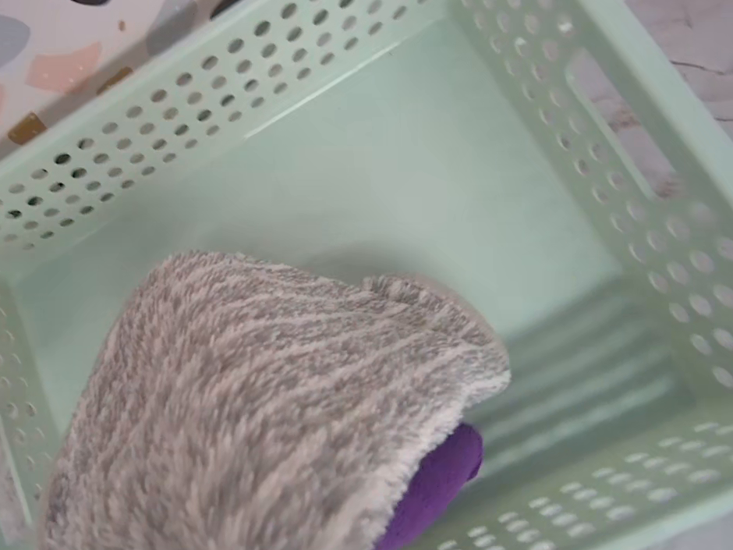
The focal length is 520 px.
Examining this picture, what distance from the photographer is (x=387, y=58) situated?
317mm

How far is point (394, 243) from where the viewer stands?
0.297 m

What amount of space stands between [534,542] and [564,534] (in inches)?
0.43

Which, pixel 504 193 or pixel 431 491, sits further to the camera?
pixel 504 193

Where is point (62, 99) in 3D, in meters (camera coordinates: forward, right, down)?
(0.278, -0.176, -0.097)

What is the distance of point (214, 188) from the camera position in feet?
1.000

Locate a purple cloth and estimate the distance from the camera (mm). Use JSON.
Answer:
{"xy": [437, 487], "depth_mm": 232}

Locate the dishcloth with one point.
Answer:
(251, 438)

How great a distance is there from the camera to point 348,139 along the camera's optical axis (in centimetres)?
30.9

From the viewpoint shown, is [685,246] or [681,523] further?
[685,246]

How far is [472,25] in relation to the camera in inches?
11.82

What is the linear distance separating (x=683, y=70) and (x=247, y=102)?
0.222 metres

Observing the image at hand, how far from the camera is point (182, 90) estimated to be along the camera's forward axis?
254mm

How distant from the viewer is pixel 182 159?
11.58 inches

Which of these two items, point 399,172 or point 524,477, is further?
point 399,172

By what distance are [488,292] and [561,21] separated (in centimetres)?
11.7

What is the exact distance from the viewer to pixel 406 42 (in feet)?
1.044

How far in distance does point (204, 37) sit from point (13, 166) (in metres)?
0.112

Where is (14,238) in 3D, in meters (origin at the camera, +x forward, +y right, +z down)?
(0.266, -0.203, -0.021)
